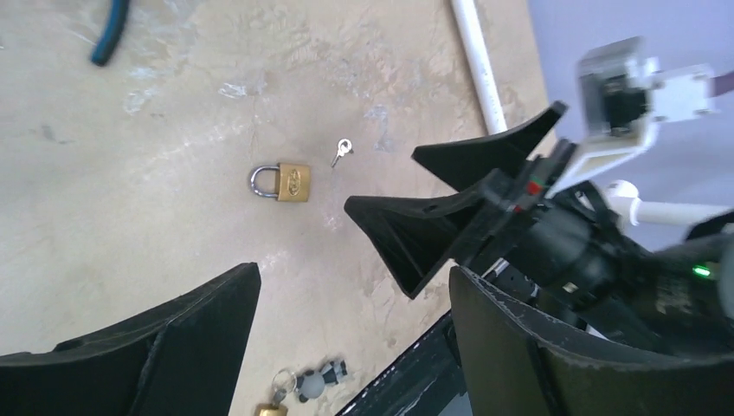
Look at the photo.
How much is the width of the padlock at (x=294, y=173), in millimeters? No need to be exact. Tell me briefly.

I'd estimate 35 millimetres.

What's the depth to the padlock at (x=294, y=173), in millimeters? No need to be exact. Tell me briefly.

361 millimetres, roughly.

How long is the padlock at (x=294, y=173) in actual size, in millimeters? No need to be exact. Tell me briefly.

Somewhere around 56 millimetres.

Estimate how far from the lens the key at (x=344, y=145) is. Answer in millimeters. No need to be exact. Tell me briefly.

I'd say 405 millimetres.

